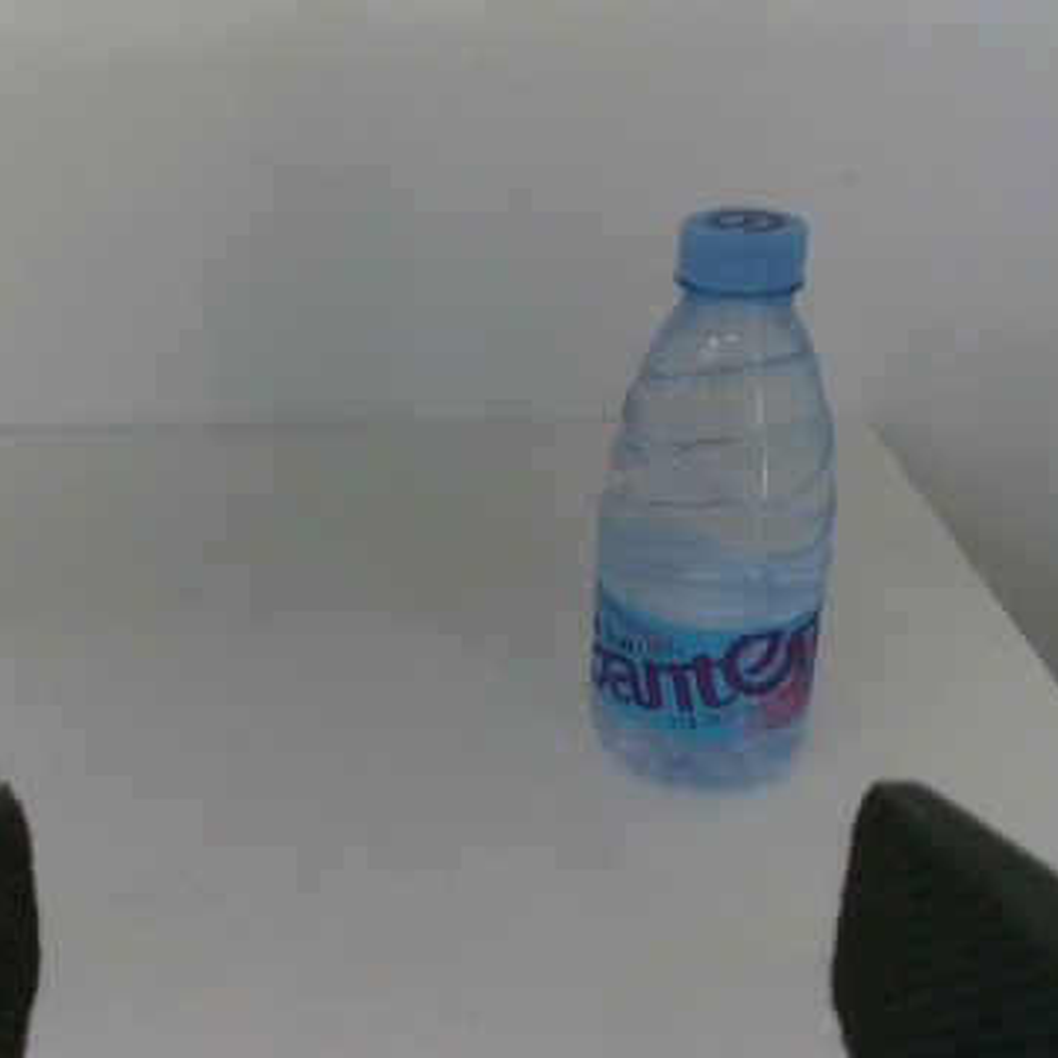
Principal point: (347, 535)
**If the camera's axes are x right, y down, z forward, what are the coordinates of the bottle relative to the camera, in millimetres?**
(102, -13, 359)

